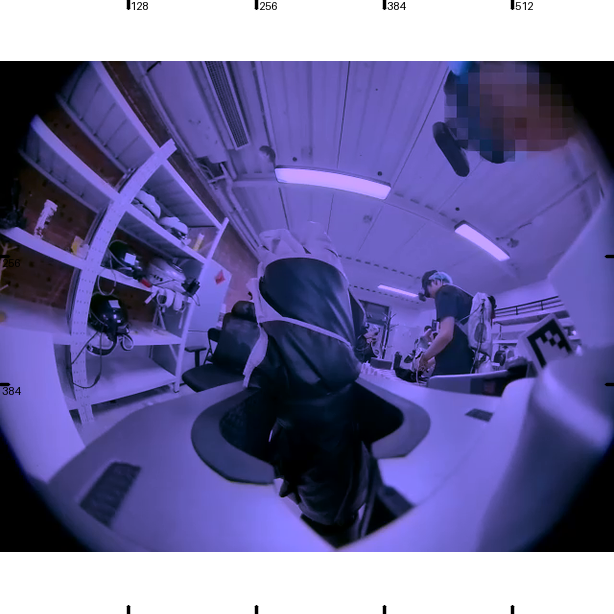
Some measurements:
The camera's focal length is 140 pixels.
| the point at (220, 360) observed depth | 4.1 feet |
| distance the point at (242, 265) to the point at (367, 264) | 9.8 feet |
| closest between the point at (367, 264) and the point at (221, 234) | the point at (221, 234) |
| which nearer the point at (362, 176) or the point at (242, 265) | the point at (362, 176) |
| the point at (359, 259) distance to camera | 10.8 feet |
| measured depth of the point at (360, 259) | 10.8 feet |
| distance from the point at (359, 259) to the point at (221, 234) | 9.6 feet |
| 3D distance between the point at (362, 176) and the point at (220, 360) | 7.6 feet |
